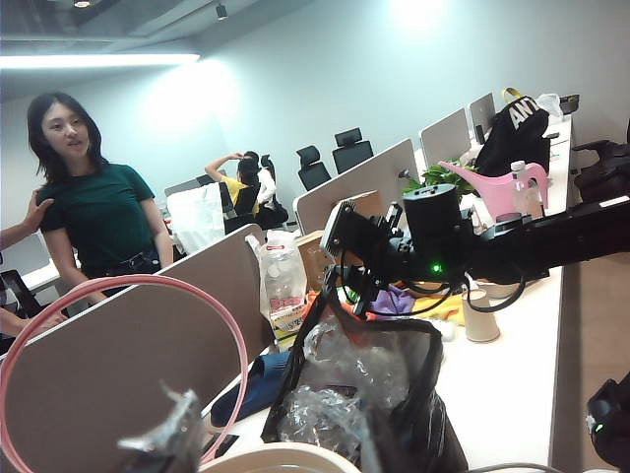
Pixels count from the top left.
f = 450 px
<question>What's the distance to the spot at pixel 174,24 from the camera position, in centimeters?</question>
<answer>485.5 cm</answer>
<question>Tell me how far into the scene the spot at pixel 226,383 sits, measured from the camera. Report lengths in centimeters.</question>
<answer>106.0 cm</answer>
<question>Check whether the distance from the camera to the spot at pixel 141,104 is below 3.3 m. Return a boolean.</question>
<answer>false</answer>
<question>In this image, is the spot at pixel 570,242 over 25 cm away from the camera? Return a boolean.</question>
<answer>true</answer>
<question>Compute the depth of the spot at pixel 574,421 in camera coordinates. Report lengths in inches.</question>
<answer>64.0 in</answer>
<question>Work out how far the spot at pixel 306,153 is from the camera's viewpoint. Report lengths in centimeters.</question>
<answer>354.3 cm</answer>
